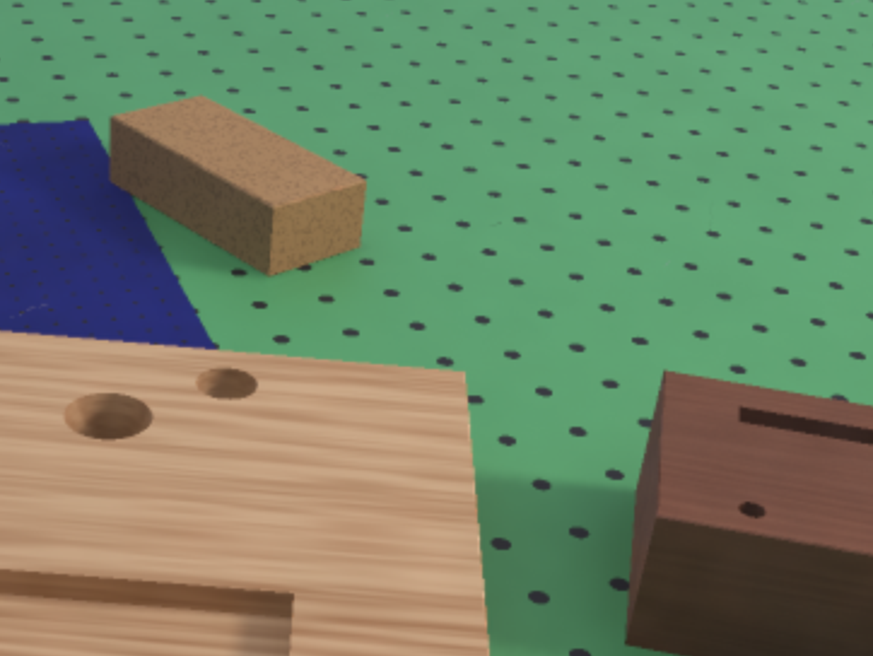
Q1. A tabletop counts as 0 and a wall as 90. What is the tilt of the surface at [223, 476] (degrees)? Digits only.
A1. 0

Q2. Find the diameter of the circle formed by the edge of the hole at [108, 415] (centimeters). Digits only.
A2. 2.4

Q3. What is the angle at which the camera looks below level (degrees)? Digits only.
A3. 28

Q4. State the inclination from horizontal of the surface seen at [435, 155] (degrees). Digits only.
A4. 0

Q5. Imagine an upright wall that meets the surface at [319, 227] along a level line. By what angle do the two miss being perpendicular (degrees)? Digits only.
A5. 90

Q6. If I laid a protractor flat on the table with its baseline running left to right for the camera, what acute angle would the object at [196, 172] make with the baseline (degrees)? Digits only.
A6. 45

